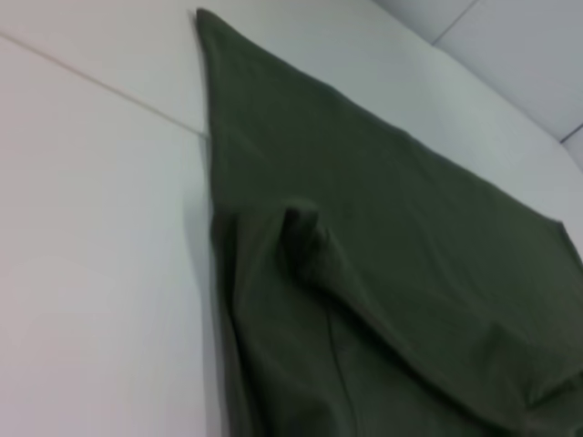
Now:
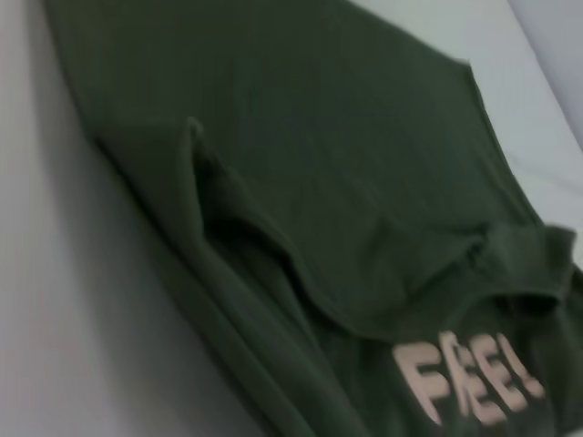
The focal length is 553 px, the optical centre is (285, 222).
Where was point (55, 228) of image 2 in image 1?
[214, 362]
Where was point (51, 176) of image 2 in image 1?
[212, 312]
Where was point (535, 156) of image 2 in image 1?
out of view
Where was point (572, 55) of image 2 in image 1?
out of view
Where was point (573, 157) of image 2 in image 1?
out of view
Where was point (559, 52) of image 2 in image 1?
out of view
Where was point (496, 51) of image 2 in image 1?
out of view
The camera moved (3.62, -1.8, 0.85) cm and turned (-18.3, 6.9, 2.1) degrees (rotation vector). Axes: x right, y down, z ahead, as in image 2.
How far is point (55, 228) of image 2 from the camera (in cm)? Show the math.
Match in image 1: (214, 362)
Lens distortion: small
With the camera's turn undone = (214, 362) rotated by (18.3, -6.9, -2.1) degrees = (149, 187)
Disparity in x = 149 - 55 = 94 px
Pixels from centre = 149 - 285 = -136 px
Depth = (focal length × move right - pixels from centre × move ahead) / disparity = (553 × 3.62 - (-136) × 0.85) / 94 = (2001.86 - (-115.6)) / 94 = 2117.46 / 94 = 22.5 cm
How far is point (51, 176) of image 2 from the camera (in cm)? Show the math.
Match in image 1: (212, 312)
Lens distortion: small
With the camera's turn undone = (212, 312) rotated by (18.3, -6.9, -2.1) degrees = (143, 138)
Disparity in x = 143 - 51 = 92 px
Pixels from centre = 143 - 285 = -142 px
Depth = (focal length × move right - pixels from centre × move ahead) / disparity = (553 × 3.62 - (-142) × 0.85) / 92 = (2001.86 - (-120.7)) / 92 = 2122.56 / 92 = 23.1 cm
